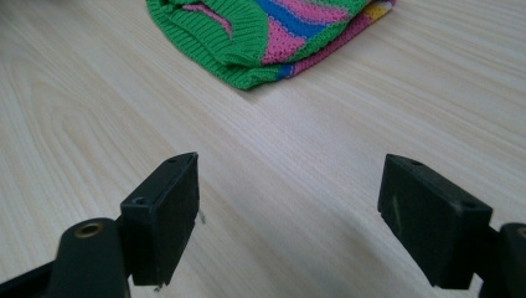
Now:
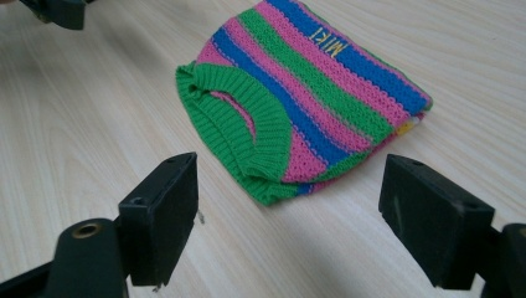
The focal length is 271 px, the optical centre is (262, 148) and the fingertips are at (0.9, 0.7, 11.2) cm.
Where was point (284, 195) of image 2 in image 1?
[265, 76]
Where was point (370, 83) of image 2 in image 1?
out of view
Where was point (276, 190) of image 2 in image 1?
[256, 72]
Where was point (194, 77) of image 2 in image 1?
out of view
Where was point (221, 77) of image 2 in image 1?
out of view
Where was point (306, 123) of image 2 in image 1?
[282, 13]
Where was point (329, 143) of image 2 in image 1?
[306, 24]
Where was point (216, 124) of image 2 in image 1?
[191, 32]
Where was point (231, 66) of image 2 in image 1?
out of view
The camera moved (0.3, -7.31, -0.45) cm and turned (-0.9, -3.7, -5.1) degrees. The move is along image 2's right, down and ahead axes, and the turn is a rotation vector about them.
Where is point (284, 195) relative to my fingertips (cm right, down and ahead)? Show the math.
Same point in image 1: (265, 76)
Lens distortion: small
Corrected for the turn = (265, 76) rotated by (0.9, 3.7, 5.1) degrees = (289, 72)
Shift in y = 72 - 195 = -123 px
Pixels from centre = 72 - 148 = -76 px
Depth = (focal length × move down - pixels from centre × move ahead) / shift = (271 × (-7.31) - (-76) × (-0.45)) / (-123) = (-1981.01 - 34.2) / (-123) = -2015.21 / (-123) = 16.4 cm
Right of the camera = (x - centre x) × depth / focal length = (284 - 262) × 16.4 / 271 = 1.3 cm
Down from the camera = (y - centre y) × depth / focal length = (195 - 148) × 16.4 / 271 = 2.8 cm
Offset = (right, down, depth) - fingertips = (1.3, 2.8, 16.4) - (0.9, 0.7, 11.2) = (0.4, 2.1, 5.2) cm
Between the fingers? no
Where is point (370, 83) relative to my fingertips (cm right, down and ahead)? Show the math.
Same point in image 1: out of view, so can't triangulate
Estimated depth ≈ 17.3 cm
Right of the camera = (x - centre x) × depth / focal length = (370 - 262) × 17.3 / 271 = 6.9 cm
Down from the camera = (y - centre y) × depth / focal length = (83 - 148) × 17.3 / 271 = -4.1 cm
Offset = (right, down, depth) - fingertips = (6.9, -4.1, 17.3) - (0.9, 0.7, 11.2) = (6.0, -4.8, 6.1) cm
Between the fingers? no
